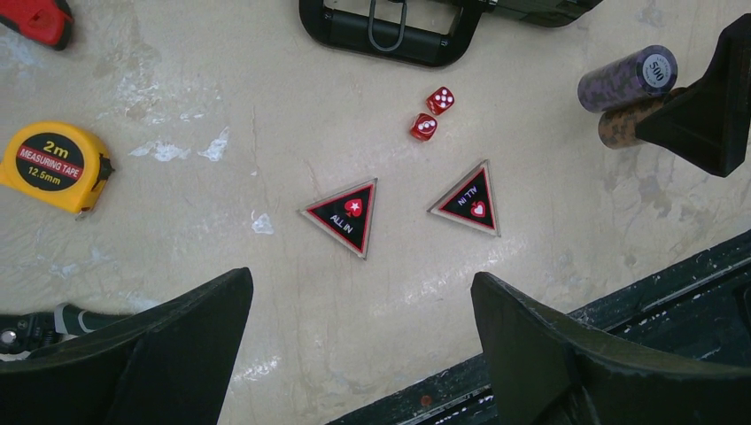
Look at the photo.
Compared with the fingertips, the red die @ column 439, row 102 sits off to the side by 5.6 centimetres right.
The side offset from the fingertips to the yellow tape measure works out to 21.6 centimetres left.
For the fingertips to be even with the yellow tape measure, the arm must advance 11.7 centimetres.
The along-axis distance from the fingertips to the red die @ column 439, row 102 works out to 20.0 centimetres.
